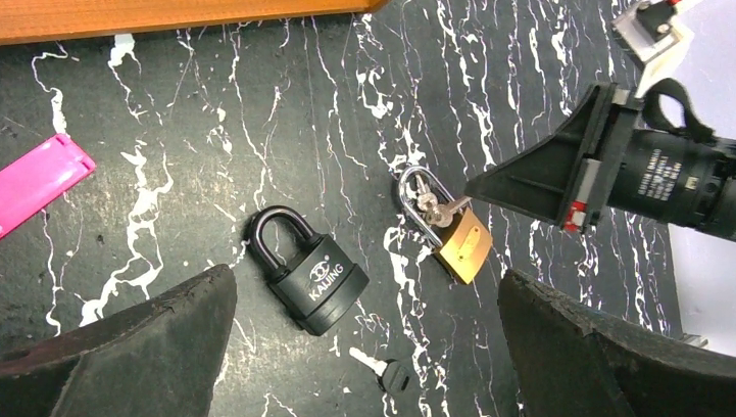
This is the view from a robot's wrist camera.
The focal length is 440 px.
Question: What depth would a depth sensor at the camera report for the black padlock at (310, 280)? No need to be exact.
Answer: approx. 29 cm

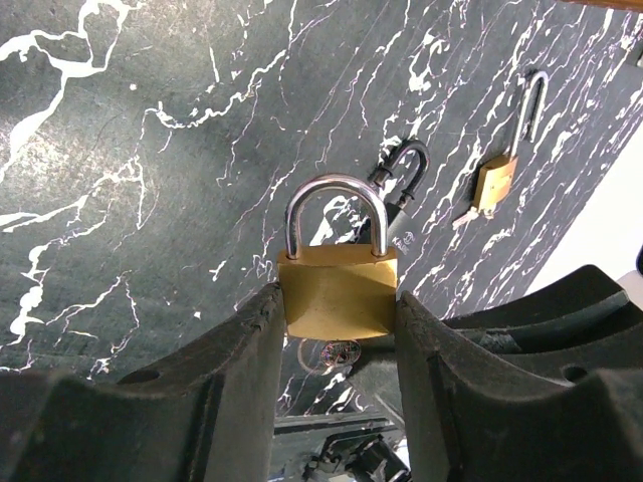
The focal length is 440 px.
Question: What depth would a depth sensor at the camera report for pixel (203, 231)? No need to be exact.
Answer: approx. 27 cm

